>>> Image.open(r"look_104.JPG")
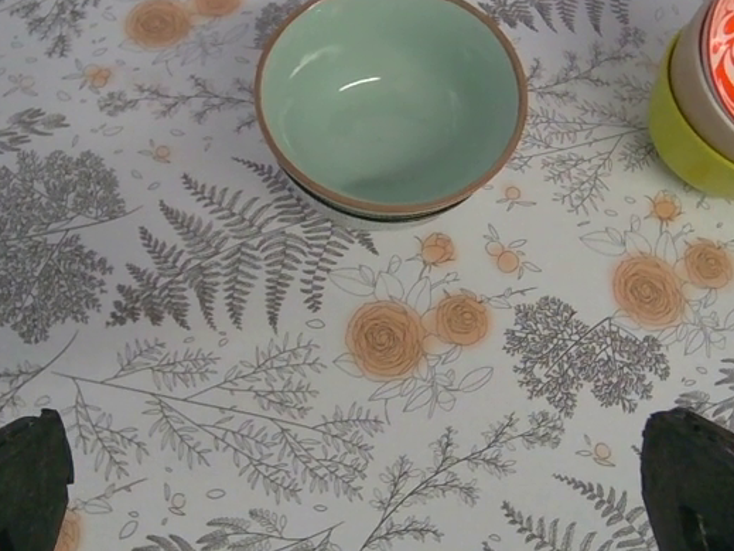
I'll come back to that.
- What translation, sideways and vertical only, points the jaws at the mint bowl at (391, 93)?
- Right: 2.1 cm, up: 0.0 cm.
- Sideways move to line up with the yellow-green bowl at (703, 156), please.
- Right: 18.1 cm.
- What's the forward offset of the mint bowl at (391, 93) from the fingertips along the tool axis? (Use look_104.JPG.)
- 24.2 cm.
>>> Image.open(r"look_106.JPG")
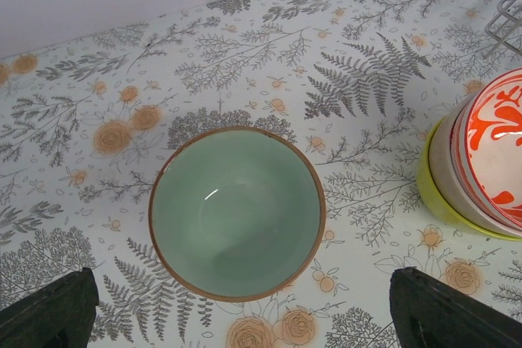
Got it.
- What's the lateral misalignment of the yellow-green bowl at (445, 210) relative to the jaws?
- Right: 15.8 cm.
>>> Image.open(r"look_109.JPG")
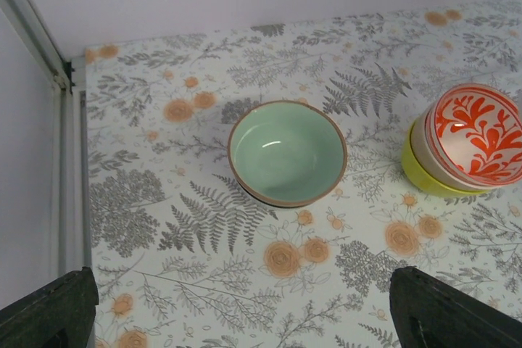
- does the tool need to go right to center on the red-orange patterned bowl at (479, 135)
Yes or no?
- Yes.
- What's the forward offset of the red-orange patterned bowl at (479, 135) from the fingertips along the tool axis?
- 28.6 cm.
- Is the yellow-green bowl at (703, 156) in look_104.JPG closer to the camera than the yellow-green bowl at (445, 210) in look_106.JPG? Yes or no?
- No.
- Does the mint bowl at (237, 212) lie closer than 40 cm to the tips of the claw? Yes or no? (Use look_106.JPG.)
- Yes.
